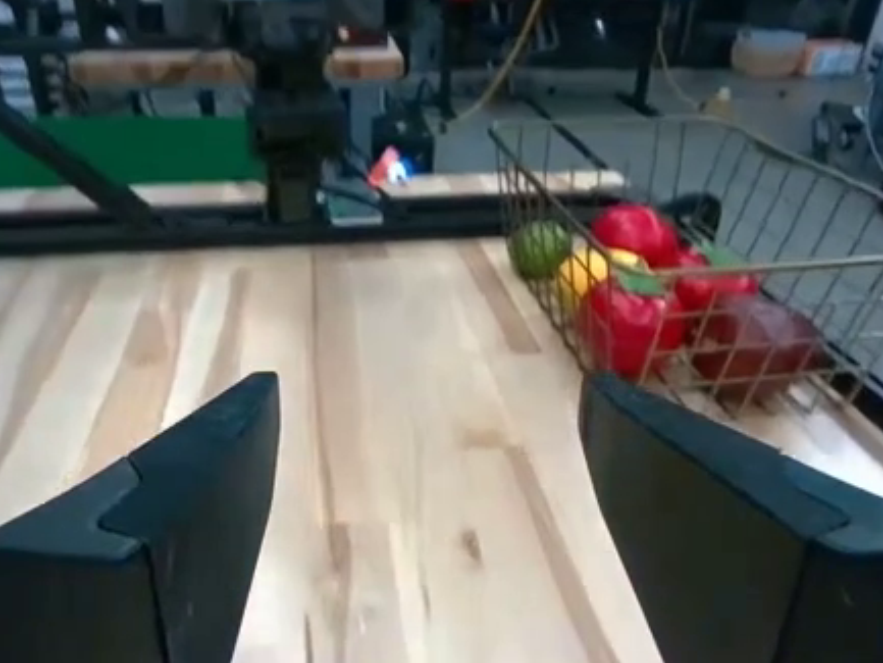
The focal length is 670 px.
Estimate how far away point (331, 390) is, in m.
0.45
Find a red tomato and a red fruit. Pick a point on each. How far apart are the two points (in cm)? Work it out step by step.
Red tomato: pixel (629, 227), depth ≈ 53.7 cm
Red fruit: pixel (757, 349), depth ≈ 40.2 cm
Gap in the image plane ≈ 9.3 cm
Depth gap = 53.7 - 40.2 = 13.5 cm
Distance = sqrt(gap in the image plane^2 + depth gap^2) = sqrt(9.3^2 + 13.5^2) = 16.4 cm
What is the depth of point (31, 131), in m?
0.57
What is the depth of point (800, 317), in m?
0.42
